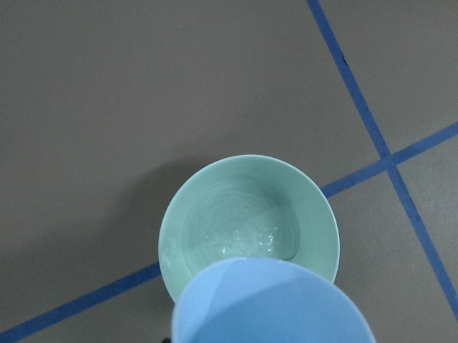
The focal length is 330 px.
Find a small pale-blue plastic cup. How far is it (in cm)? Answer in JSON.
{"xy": [252, 299], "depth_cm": 17.4}
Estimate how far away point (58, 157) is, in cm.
25.1
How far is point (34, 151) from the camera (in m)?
0.250
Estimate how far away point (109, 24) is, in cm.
26.7
